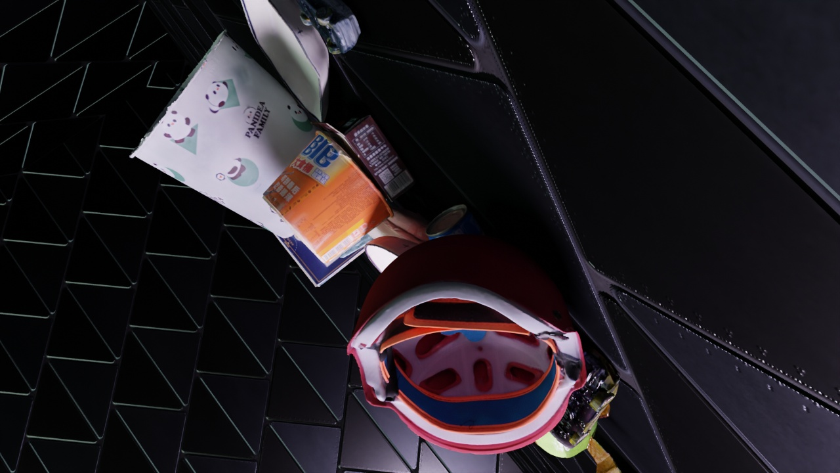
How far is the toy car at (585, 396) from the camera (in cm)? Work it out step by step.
Edge pixels: (602, 353), (565, 445)
True size ≈ 10.7 cm
Size in the image = √((602 − 565)² + (445 − 353)²) = 99 px
Focal length ≈ 600 px
Distance from the camera = focal length × true size / size in the image = 600 × 10.7 / 99 = 64.8 cm
